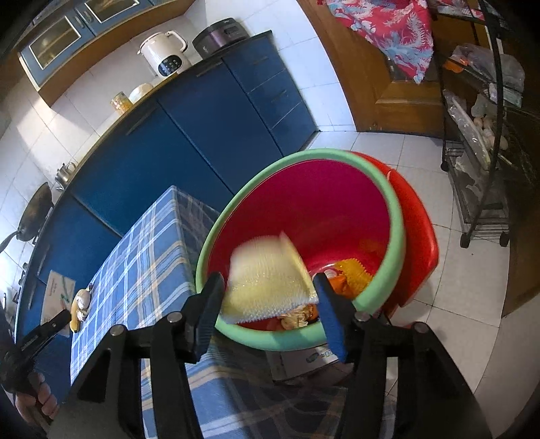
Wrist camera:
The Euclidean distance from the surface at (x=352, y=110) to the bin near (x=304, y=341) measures 123 cm.
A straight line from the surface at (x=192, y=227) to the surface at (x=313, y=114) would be 122 cm long.
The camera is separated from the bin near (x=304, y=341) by 13 cm.
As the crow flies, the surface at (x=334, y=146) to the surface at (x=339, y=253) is 96 cm.
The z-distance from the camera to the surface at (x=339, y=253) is 40 cm.
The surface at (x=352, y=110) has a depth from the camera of 100 cm.
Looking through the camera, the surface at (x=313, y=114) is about 123 cm away.
